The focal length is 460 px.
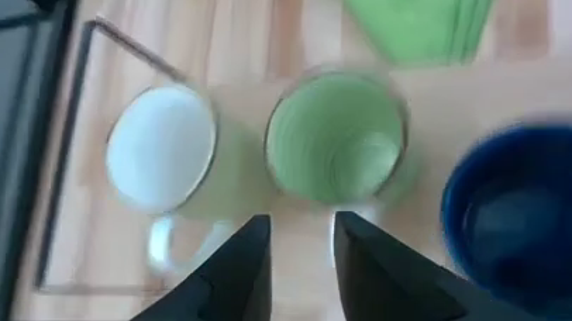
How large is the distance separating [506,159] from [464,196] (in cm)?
3.2

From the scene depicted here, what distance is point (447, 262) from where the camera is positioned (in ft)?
1.070

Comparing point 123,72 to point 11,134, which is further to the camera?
point 11,134

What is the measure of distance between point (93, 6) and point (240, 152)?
1.344 ft

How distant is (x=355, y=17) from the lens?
0.444m

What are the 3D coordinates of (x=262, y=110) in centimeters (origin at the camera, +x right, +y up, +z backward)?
(-2.2, 4.5, -40.9)

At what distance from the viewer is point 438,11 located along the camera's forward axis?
0.396 m

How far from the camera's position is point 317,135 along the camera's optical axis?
1.058ft

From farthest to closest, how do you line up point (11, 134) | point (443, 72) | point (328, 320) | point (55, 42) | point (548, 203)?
point (11, 134) > point (55, 42) > point (328, 320) > point (443, 72) > point (548, 203)

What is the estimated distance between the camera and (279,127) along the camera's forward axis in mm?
288

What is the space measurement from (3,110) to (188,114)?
82.63 inches

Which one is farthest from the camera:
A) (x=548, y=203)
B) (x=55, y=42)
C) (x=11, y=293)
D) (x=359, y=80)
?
(x=55, y=42)

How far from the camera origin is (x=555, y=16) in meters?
0.376

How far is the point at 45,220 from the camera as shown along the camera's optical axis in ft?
1.793

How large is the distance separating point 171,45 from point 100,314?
314 mm

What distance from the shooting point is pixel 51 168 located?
563 millimetres

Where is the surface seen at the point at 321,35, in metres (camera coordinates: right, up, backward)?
(0.035, 0.124, -0.455)

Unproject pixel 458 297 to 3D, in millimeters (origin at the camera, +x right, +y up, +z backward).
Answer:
(24, -19, -66)

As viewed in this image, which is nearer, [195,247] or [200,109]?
[200,109]

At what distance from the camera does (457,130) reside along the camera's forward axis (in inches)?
13.47

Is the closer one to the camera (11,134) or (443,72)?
(443,72)

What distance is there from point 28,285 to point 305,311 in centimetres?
35.4

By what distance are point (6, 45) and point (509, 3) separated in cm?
232.3
